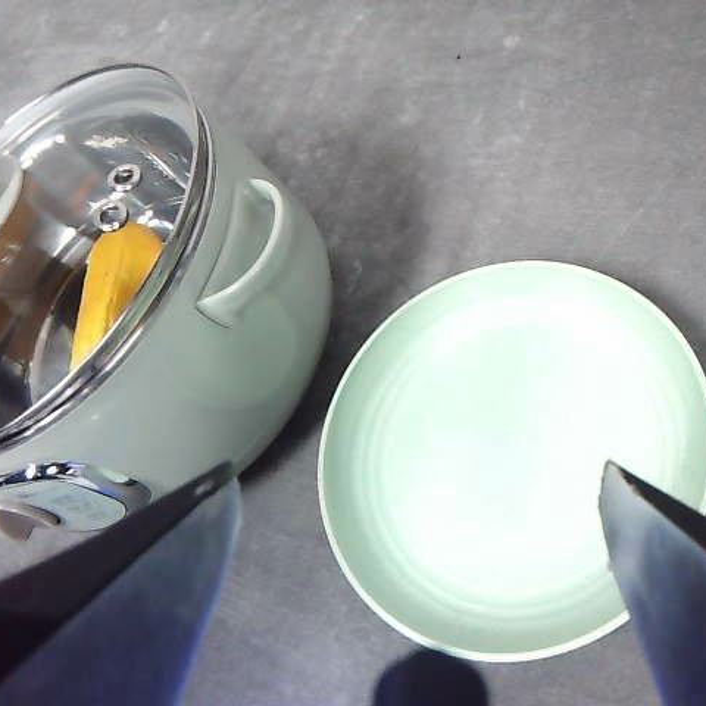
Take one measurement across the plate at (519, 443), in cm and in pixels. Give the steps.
Actual size ≈ 20.0 cm
Opposite edges: (391, 624), (635, 291)
Size in pixels = √((635 - 391)² + (624 - 291)²) = 413 px
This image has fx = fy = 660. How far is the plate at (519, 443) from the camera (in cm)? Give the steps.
Distance = focal length × actual size / size in pixels = 660 × 20.0 / 413 = 32.0 cm
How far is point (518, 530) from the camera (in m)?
0.326
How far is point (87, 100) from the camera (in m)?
0.402
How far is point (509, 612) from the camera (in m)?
0.309
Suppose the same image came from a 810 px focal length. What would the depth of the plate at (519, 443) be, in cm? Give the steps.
Distance = focal length × actual size / size in pixels = 810 × 20.0 / 413 = 39.2 cm
